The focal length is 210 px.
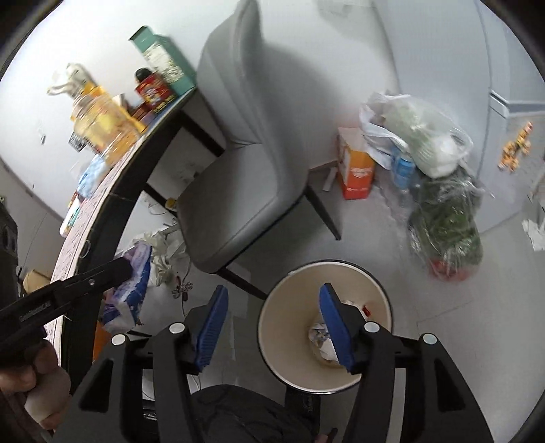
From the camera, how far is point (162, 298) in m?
1.205

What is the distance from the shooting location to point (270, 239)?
3.324 feet

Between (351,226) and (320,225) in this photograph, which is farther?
(320,225)

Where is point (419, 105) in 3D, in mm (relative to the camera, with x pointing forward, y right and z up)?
(401, 422, 369)

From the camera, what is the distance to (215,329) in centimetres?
9.0

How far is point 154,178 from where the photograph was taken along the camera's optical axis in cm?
100.9

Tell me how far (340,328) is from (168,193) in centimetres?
124.1

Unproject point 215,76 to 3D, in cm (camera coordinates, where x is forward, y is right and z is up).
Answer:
(53.3, -18.9, 52.5)

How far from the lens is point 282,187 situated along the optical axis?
0.503 m

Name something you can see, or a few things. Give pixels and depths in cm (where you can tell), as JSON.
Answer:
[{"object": "bin", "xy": [325, 327]}, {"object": "chair", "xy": [238, 177], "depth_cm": 62.8}]

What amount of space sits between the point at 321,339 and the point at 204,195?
56.8 centimetres

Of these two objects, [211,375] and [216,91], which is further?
[211,375]

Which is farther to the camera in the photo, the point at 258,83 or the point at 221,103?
the point at 221,103

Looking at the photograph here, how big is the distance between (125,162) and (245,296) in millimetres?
786

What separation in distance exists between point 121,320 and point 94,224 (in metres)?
0.181

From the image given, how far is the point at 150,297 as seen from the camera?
4.177 ft

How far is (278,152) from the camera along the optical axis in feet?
1.412

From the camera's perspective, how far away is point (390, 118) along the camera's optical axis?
50.3cm
